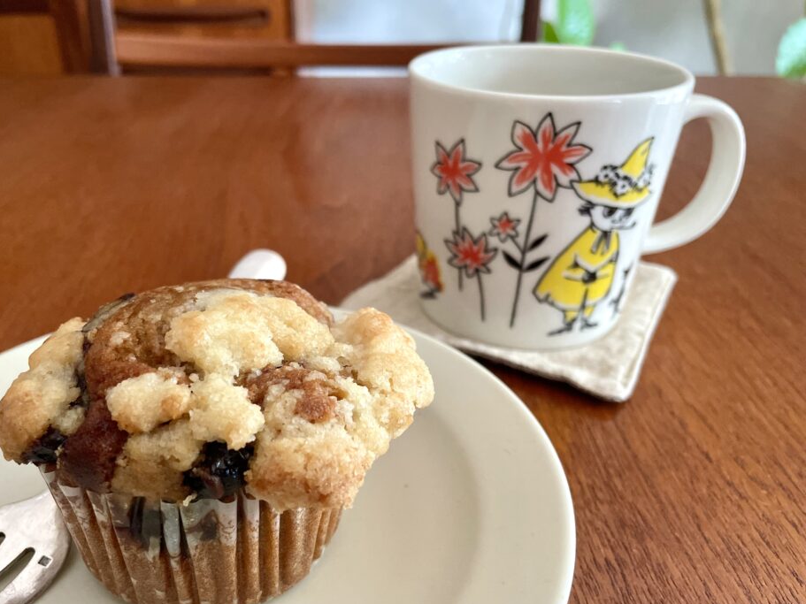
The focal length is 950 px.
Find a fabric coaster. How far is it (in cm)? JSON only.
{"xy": [569, 364], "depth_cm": 27.3}
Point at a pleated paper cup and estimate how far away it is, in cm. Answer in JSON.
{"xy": [192, 547], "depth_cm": 20.4}
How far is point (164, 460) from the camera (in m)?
0.19
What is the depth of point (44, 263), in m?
0.33
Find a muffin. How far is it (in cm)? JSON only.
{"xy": [209, 435], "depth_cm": 19.1}
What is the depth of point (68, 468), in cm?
19.4
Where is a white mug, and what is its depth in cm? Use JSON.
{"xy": [550, 186], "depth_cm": 25.5}
